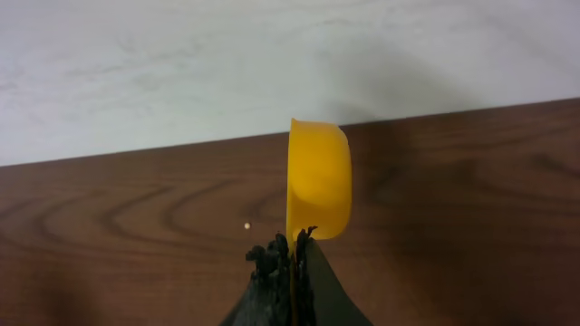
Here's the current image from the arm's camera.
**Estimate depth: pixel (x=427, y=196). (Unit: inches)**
11.6 inches.

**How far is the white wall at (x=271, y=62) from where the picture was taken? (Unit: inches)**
11.5 inches.

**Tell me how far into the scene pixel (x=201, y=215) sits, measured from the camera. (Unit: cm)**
34.9 centimeters.

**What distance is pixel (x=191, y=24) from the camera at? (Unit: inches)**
10.3 inches.

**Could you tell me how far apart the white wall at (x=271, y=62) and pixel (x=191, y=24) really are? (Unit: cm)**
8.0 centimeters.

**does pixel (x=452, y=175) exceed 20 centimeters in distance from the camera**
Yes.

